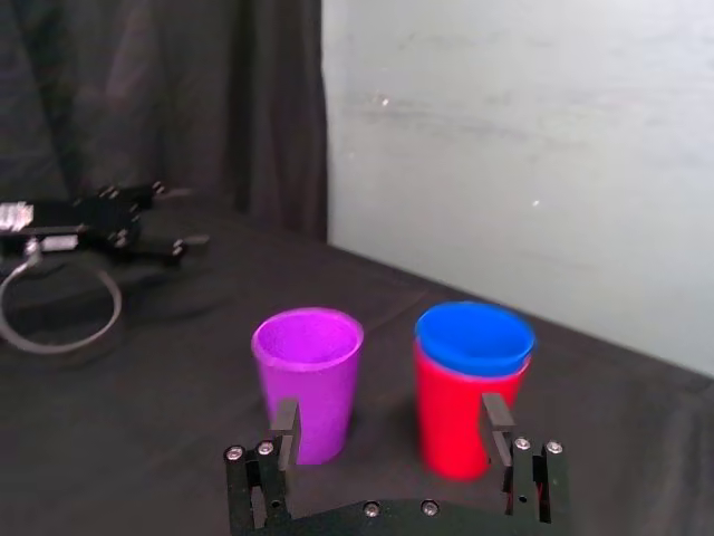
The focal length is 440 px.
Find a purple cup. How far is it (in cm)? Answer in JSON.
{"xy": [306, 348], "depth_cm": 29.5}
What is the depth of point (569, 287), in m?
0.718
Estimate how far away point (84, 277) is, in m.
0.515
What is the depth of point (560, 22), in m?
0.618
